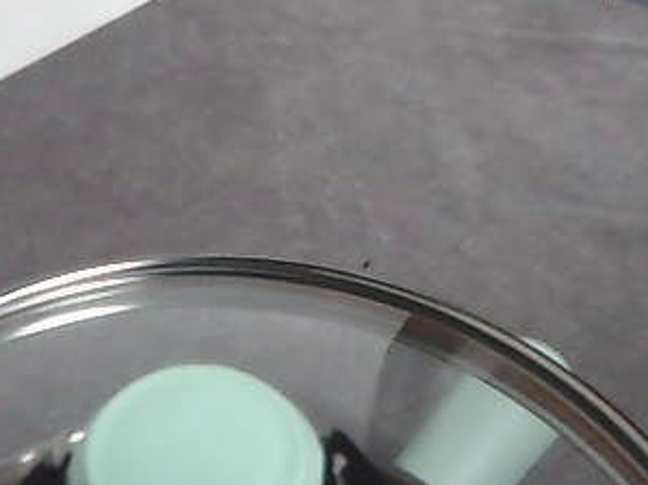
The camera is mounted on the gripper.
Estimate depth: the spot at pixel column 98, row 397.
18.5 cm
Estimate depth: the spot at pixel column 581, row 306.
49.8 cm
Estimate depth: the spot at pixel column 631, row 280.
51.6 cm
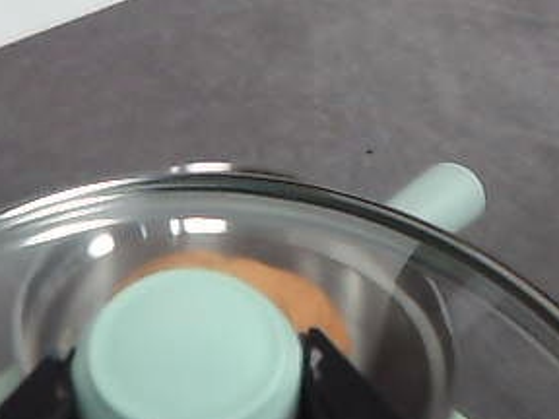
Estimate depth: the spot at pixel column 290, row 229.
19.5 cm
Estimate depth: the spot at pixel column 18, row 183.
56.7 cm
Estimate depth: the spot at pixel column 212, row 66.
70.5 cm
